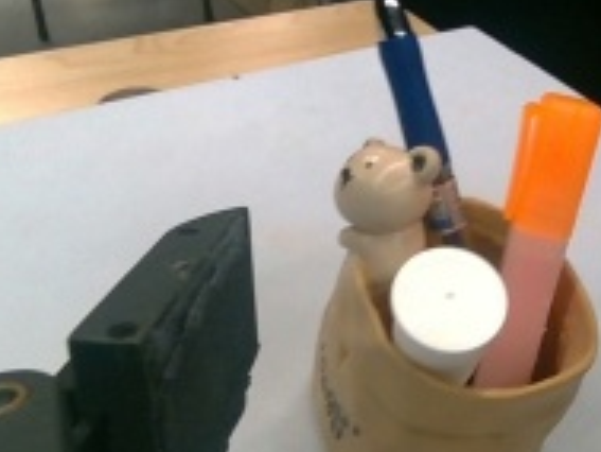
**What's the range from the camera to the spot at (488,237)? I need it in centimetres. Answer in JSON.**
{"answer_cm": 21.5}

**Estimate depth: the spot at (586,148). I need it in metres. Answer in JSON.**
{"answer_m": 0.168}

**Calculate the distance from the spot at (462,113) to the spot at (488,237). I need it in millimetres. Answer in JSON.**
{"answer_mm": 212}

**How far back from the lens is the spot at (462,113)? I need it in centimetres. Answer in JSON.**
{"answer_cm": 41.1}

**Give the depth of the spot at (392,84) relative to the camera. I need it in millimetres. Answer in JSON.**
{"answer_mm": 195}

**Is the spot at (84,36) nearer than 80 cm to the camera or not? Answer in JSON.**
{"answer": false}

